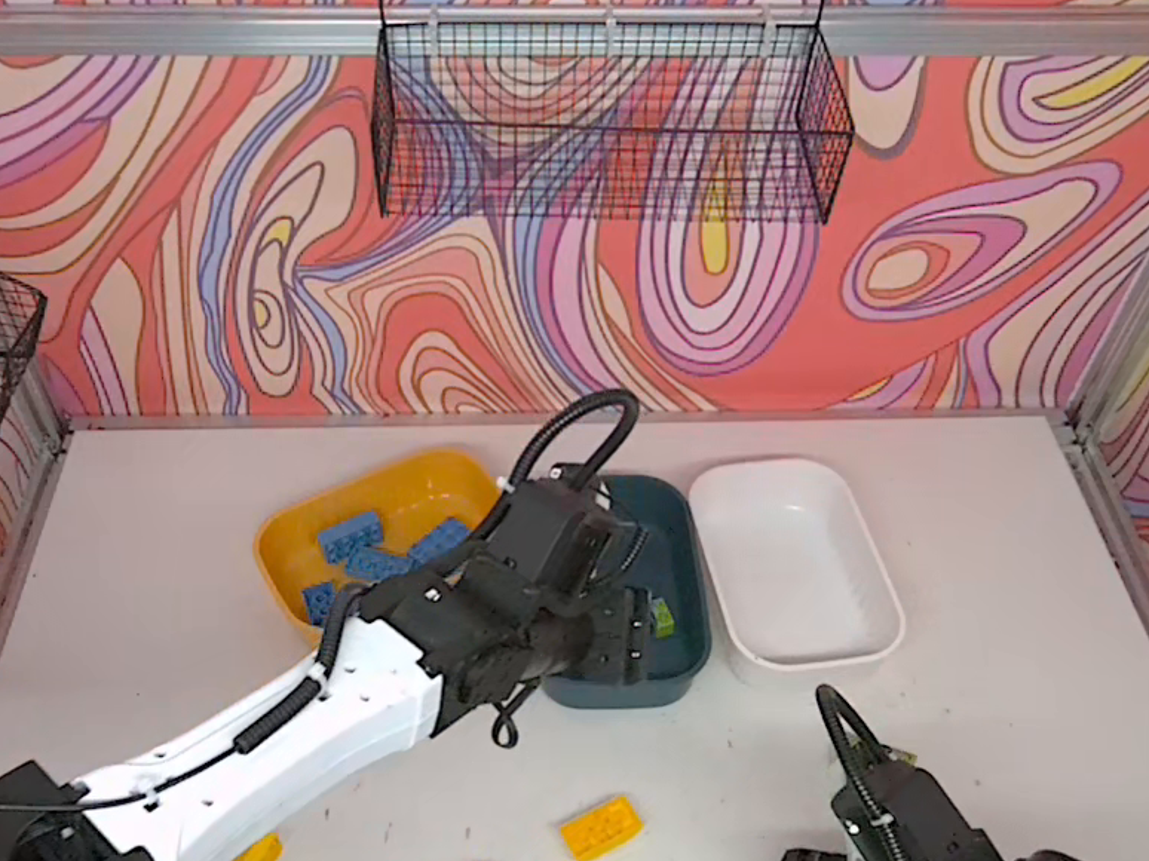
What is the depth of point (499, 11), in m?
0.93
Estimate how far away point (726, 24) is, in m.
0.92
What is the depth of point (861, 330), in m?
1.21
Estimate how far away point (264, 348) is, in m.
1.22
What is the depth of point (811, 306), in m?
1.19
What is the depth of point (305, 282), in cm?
115.3
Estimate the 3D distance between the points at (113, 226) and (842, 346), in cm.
78.6
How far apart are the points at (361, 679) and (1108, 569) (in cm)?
91.3
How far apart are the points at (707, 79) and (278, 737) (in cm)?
77.3
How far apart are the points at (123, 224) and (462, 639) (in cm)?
73.4
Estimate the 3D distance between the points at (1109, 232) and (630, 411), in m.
0.73
